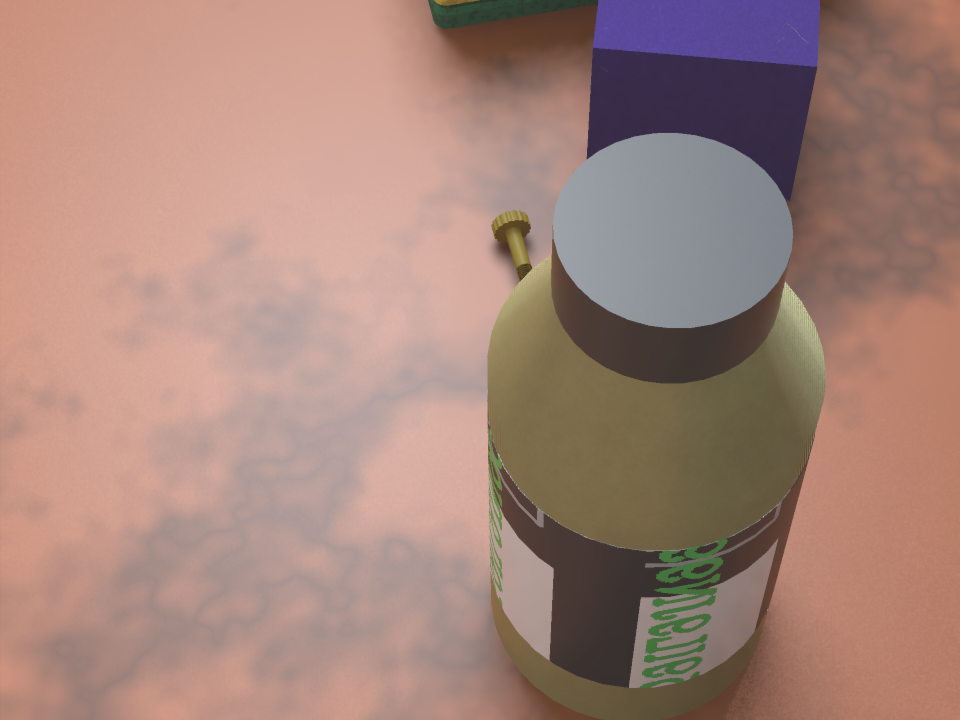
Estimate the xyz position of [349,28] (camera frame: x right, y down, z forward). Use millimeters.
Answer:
(-27, -68, 407)

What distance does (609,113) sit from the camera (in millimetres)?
367

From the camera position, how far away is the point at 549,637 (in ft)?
1.017

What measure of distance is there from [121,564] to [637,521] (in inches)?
4.49

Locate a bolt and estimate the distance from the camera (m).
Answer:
[513,235], 0.373 m

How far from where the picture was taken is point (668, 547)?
27.3 centimetres

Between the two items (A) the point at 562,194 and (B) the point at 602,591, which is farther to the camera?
(B) the point at 602,591

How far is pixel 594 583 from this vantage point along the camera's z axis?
11.25 inches

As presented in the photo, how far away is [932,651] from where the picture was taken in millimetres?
334

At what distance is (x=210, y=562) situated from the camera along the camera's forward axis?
0.344 meters

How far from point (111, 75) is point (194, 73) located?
0.017 m

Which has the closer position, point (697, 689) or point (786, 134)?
point (697, 689)

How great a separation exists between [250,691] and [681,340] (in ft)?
0.401

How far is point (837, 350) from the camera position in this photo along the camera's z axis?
365 mm

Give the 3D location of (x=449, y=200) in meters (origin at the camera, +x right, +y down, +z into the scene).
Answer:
(-0.006, -0.031, 0.384)

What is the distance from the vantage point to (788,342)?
26.3 centimetres

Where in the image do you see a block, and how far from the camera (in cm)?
(707, 75), 35.5 cm

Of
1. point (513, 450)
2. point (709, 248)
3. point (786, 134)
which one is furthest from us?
point (786, 134)
